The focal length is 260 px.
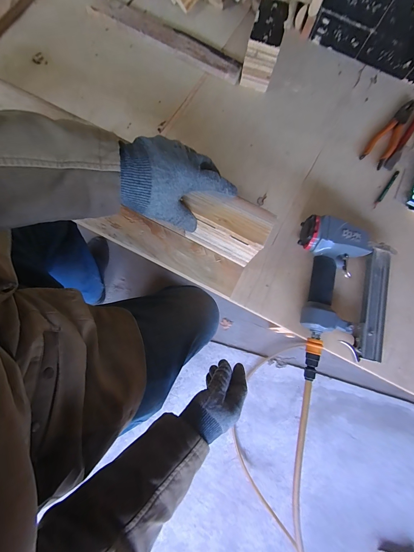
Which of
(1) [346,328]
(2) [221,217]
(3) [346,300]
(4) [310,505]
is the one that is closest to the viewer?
(2) [221,217]

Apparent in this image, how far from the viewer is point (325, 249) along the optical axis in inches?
17.40

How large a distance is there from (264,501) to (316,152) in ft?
3.625

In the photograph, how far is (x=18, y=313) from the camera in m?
0.339

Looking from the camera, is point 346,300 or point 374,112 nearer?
point 346,300

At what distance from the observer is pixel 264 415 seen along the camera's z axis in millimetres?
980

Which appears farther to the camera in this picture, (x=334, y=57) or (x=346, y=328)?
(x=334, y=57)

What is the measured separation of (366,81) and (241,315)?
782 mm

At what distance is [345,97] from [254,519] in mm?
1281

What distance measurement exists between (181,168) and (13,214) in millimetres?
184

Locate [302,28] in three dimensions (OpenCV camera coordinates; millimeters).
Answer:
(220, -568, 600)

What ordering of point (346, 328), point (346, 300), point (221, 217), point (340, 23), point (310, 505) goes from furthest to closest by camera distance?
point (310, 505) > point (340, 23) > point (346, 300) > point (346, 328) > point (221, 217)

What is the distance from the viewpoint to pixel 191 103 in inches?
21.19

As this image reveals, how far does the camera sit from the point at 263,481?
3.039 feet

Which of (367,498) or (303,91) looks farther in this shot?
(367,498)

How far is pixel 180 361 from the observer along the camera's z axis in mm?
535

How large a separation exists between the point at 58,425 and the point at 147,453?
0.126 metres

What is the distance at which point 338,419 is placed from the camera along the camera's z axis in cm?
98.1

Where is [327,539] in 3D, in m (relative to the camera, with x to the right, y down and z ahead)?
(0.416, 0.910, 0.901)

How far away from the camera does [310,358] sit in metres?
0.422

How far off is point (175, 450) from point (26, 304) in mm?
287

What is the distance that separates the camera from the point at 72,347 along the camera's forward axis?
385 millimetres

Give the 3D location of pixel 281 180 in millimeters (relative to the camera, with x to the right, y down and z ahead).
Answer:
(147, -189, 516)
